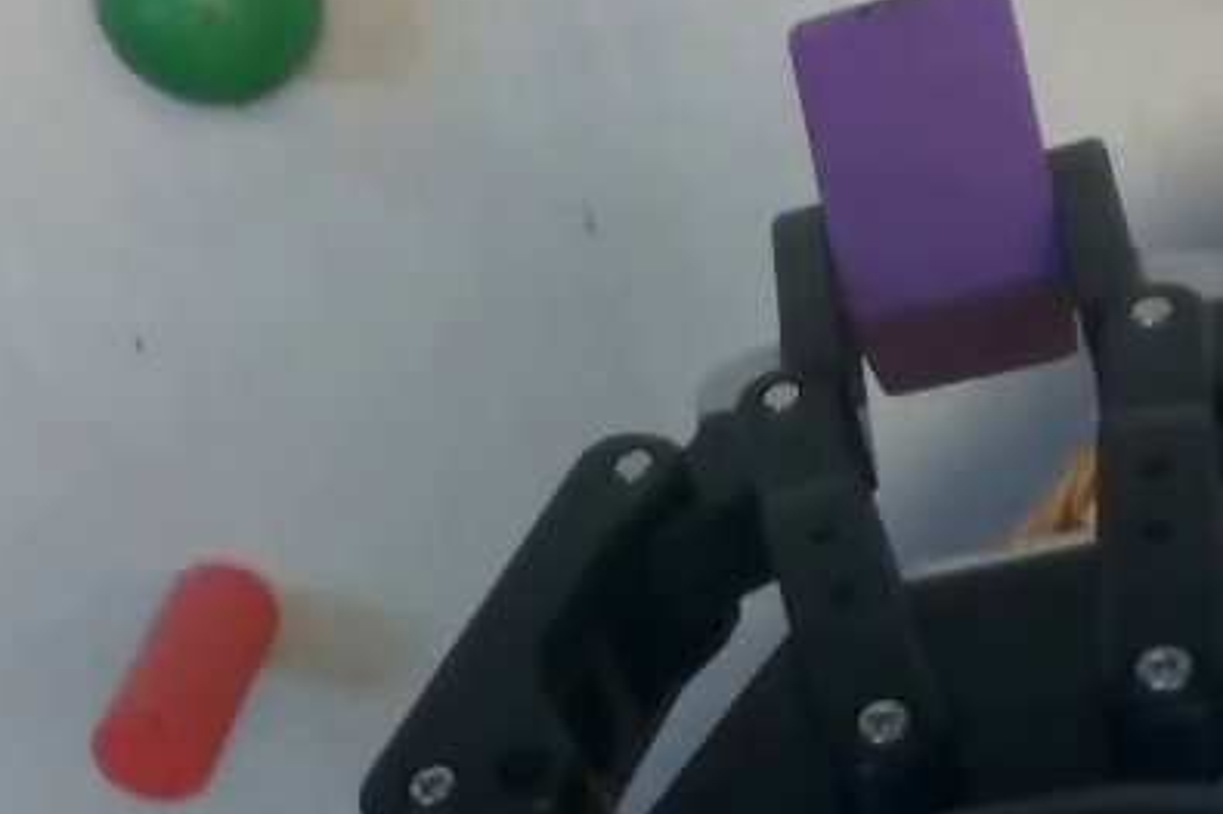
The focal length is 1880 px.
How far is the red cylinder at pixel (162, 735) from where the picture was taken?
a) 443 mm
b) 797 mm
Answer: a
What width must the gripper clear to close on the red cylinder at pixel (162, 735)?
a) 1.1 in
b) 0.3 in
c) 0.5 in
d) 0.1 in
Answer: a
